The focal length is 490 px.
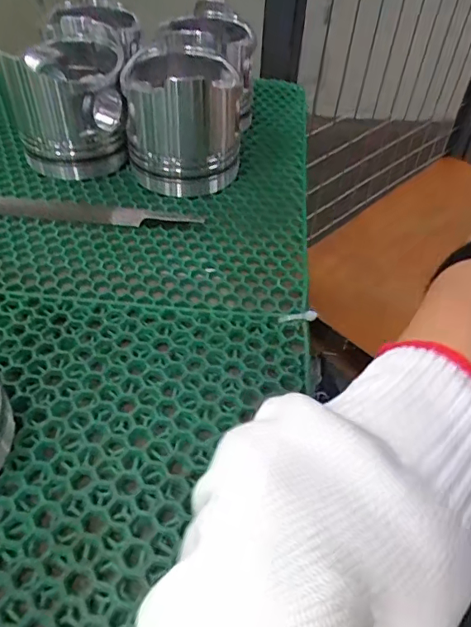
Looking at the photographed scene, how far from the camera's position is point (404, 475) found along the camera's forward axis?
13.6 centimetres

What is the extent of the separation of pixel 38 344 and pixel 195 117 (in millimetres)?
198

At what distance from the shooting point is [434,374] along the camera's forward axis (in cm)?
16.9

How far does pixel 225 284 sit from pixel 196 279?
20 millimetres

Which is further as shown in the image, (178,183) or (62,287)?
(178,183)

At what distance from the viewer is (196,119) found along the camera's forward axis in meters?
0.362

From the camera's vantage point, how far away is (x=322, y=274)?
2.984 feet

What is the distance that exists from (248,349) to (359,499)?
158 millimetres

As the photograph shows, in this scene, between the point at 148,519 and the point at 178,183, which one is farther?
the point at 178,183

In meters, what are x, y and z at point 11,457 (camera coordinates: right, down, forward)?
(-0.106, 0.068, 0.230)

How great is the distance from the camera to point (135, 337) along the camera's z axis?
11.12 inches

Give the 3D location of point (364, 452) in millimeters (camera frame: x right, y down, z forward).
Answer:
(37, 40, 141)

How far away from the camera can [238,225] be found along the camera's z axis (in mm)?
372

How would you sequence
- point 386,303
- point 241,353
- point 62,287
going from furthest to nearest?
point 386,303 > point 62,287 > point 241,353

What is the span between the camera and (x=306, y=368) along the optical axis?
0.277 metres

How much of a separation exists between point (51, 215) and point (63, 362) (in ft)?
0.468

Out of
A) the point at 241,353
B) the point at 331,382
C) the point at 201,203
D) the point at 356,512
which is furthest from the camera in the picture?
the point at 331,382

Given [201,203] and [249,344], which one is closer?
[249,344]

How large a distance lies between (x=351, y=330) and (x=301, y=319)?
0.658m

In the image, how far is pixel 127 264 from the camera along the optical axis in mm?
331

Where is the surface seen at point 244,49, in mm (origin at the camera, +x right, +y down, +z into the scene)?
(7, -218, 413)

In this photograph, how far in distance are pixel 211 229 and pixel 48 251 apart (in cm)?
11.5

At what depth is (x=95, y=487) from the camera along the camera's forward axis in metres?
0.222
